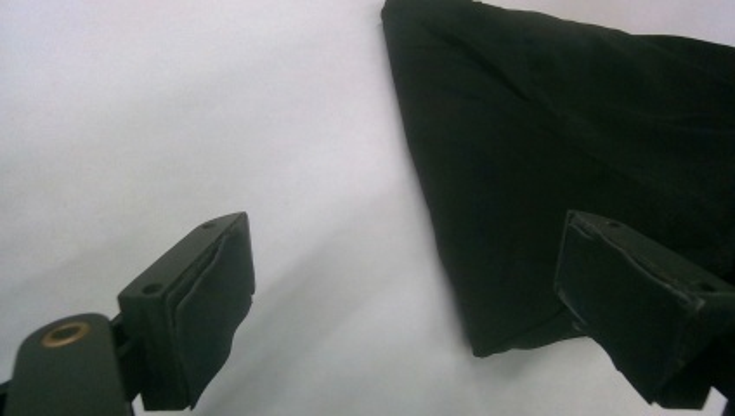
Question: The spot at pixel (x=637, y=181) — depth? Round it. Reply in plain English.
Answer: It's roughly 19 centimetres from the lens.

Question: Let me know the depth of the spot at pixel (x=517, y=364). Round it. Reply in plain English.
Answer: I'd estimate 15 centimetres.

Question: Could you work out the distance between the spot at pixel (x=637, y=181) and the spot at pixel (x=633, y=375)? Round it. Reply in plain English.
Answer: It's about 15 centimetres.

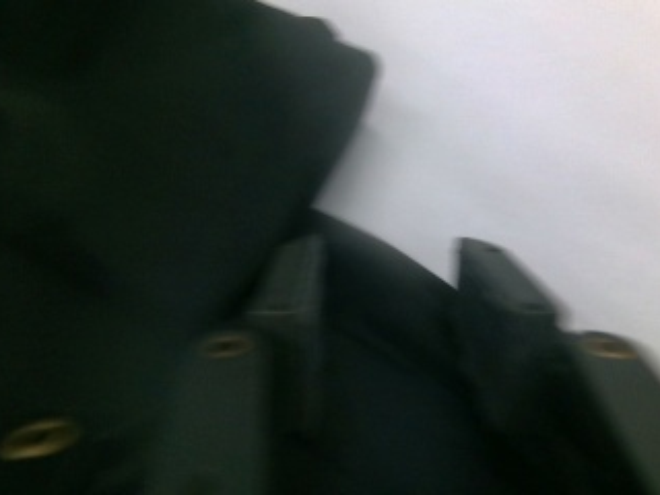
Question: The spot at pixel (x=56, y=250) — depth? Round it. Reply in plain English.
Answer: It's roughly 12 centimetres from the lens.

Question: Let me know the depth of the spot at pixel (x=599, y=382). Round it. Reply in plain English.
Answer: I'd estimate 6 centimetres.

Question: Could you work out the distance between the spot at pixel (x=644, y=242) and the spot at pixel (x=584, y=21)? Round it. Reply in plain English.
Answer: It's about 10 centimetres.

